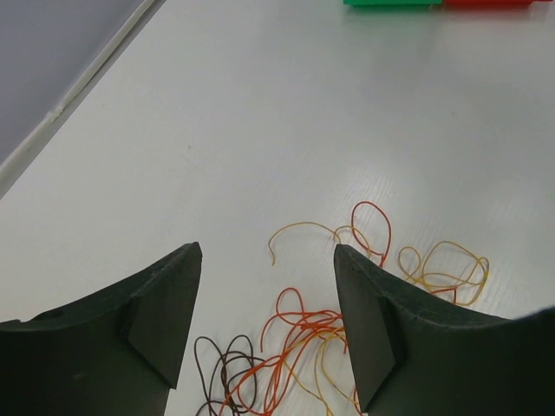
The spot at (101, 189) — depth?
16.4 in
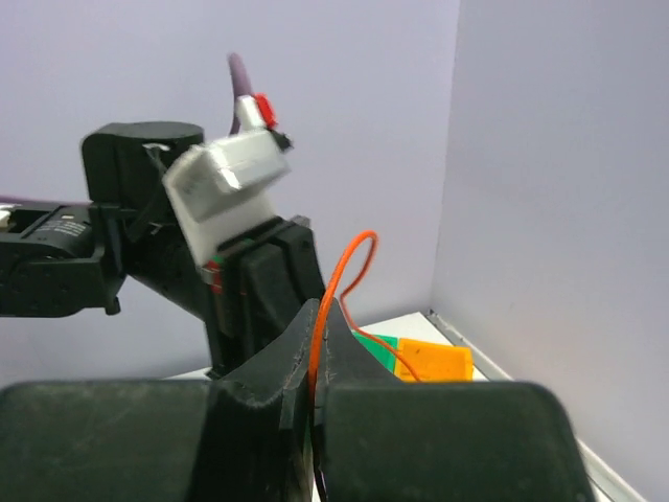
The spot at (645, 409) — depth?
20.4 in
